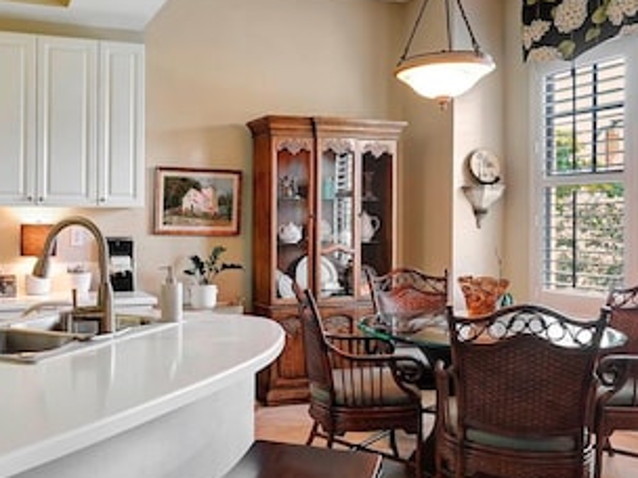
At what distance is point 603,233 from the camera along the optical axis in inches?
194

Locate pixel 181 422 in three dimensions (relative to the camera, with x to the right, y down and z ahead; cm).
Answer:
(-38, 51, 182)

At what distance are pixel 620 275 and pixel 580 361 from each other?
2374 mm

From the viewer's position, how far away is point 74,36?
431cm

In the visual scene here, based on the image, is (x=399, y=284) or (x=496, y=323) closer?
(x=496, y=323)

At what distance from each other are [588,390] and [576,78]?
307 centimetres

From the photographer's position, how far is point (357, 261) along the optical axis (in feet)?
17.5

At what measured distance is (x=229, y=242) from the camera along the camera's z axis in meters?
5.23

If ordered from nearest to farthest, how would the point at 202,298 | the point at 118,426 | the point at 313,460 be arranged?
the point at 118,426
the point at 313,460
the point at 202,298

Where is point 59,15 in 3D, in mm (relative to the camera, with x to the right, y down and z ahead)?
(-1603, -1375, 4150)

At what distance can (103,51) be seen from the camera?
4.28 metres

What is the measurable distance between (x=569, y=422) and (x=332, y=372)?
107 centimetres

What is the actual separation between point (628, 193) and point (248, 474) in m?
3.78

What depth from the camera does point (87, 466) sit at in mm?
1391

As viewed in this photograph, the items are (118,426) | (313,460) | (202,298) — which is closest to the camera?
(118,426)

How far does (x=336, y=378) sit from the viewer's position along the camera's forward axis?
345 cm

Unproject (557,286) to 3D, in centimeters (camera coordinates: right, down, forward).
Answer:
(168, 36, 525)

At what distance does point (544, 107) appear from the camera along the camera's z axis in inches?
211

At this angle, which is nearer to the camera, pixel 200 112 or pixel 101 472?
pixel 101 472

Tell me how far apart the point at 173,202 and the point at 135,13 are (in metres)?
1.36

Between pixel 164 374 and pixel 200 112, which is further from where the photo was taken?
pixel 200 112

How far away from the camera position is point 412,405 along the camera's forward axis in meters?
3.34

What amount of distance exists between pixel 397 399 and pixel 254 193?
7.91 feet
